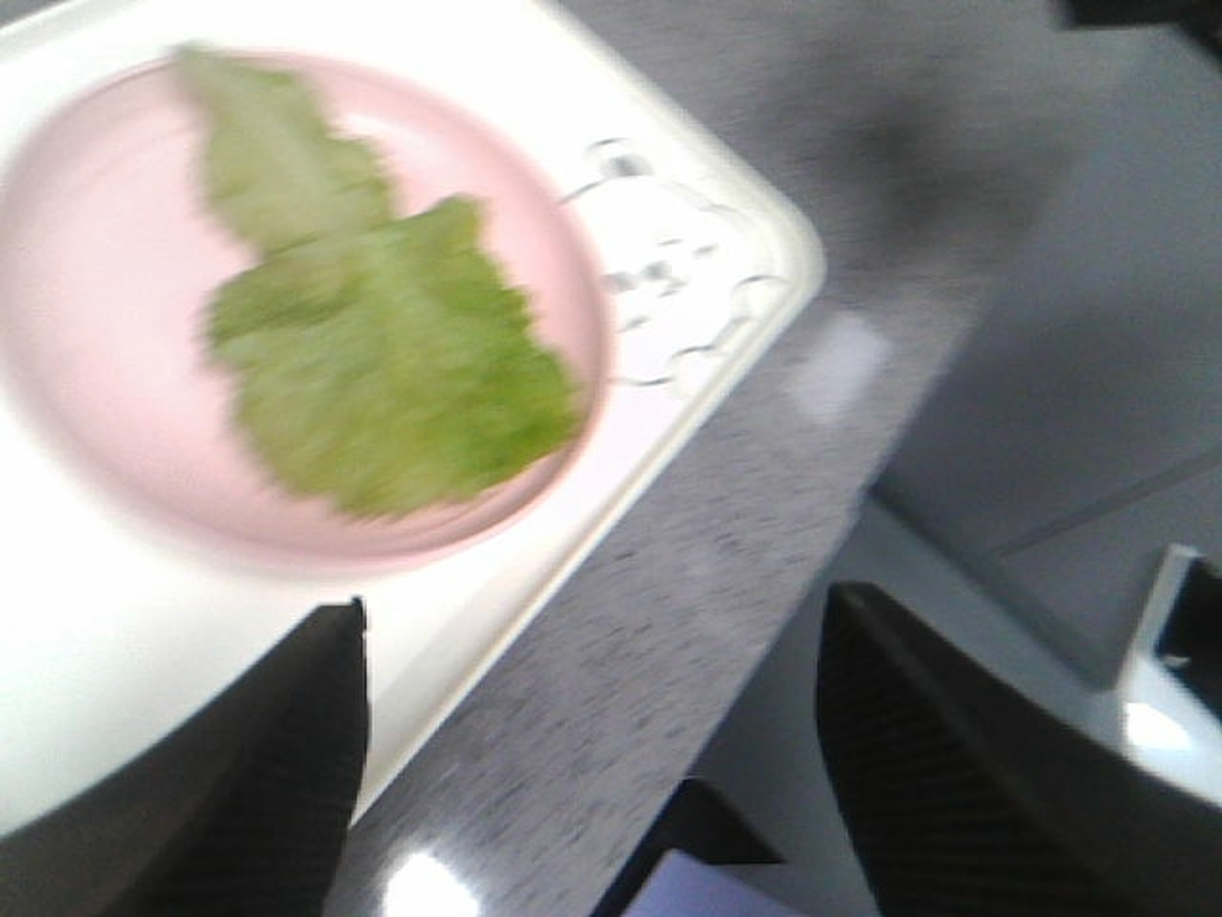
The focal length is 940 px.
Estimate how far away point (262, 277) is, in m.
0.308
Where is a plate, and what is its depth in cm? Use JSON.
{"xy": [115, 480], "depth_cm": 27.5}
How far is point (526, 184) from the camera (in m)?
0.376
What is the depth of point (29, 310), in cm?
28.3
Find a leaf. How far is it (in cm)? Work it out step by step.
Pixel: (384, 325)
Opposite edges: (343, 277), (454, 499)
Apparent size = √((454 - 343)² + (499 - 277)²) = 248 px
True size ≈ 8.3 cm
Depth = focal length · true size / apparent size = 940 · 8.3 / 248 = 31.5 cm
